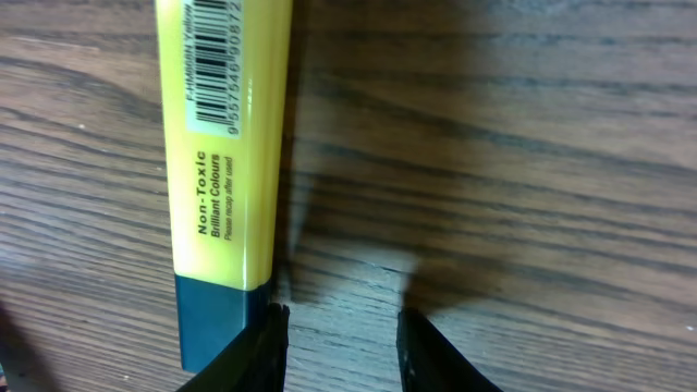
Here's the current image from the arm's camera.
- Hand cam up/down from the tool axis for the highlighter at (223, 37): up
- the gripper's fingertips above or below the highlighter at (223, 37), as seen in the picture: below
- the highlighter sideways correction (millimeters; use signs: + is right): -23
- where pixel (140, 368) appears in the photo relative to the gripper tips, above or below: below
